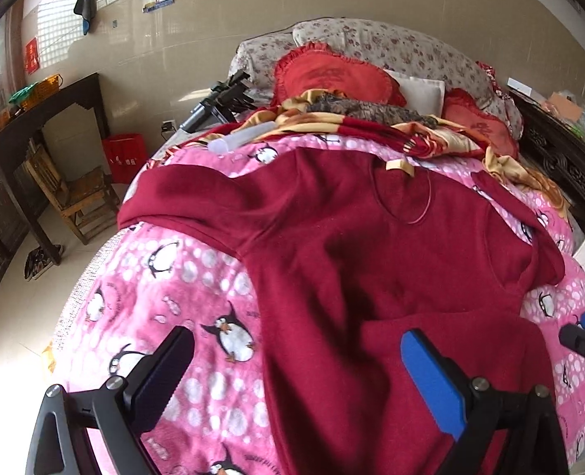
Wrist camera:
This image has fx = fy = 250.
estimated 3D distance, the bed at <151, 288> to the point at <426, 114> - 91.8 centimeters
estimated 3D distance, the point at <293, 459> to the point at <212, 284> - 18.8 centimeters
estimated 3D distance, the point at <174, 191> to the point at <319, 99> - 53.0 centimeters
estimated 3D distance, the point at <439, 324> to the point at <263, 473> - 20.9 centimeters
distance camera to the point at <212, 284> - 25.5 centimeters
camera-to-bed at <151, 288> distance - 24.4 centimeters
